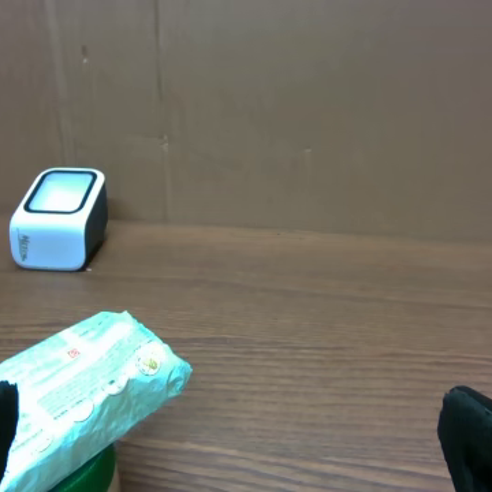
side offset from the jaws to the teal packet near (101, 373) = Left by 0.060 meters.
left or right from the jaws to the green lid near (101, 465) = Left.
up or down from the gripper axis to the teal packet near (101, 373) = Down.
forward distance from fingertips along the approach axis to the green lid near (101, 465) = 0.070 meters.
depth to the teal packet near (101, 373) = 0.206 meters.
